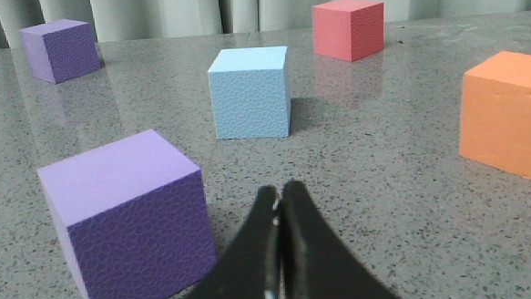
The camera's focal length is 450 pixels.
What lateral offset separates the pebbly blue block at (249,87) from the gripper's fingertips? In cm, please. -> 2.7 cm left
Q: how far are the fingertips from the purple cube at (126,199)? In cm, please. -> 10.6 cm
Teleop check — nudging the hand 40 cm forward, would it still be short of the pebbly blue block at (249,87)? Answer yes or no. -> no
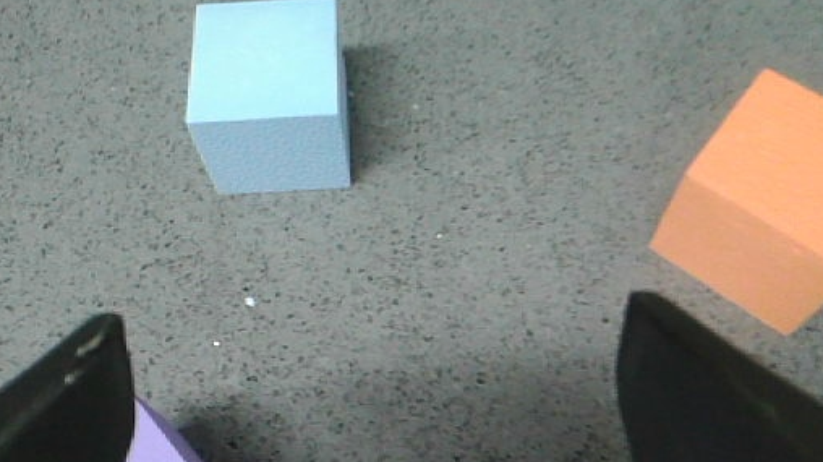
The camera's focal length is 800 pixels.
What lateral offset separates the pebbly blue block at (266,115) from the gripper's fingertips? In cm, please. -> 4.4 cm left
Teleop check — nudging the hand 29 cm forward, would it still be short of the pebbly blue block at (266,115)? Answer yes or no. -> no
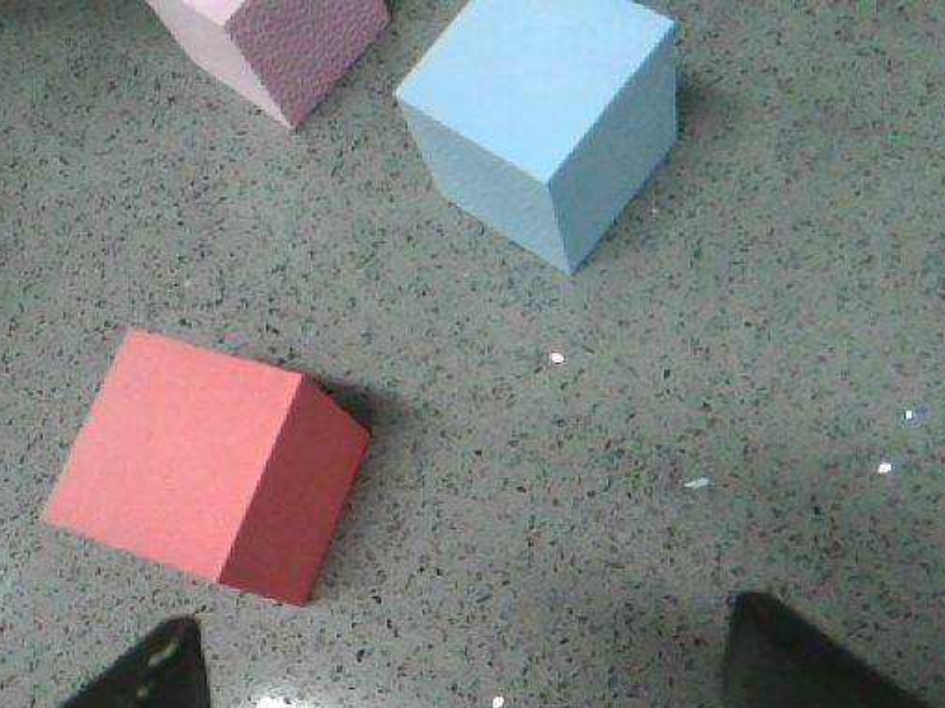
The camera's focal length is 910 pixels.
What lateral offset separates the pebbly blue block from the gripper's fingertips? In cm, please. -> 1.9 cm right
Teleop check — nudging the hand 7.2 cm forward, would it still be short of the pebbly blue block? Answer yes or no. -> yes
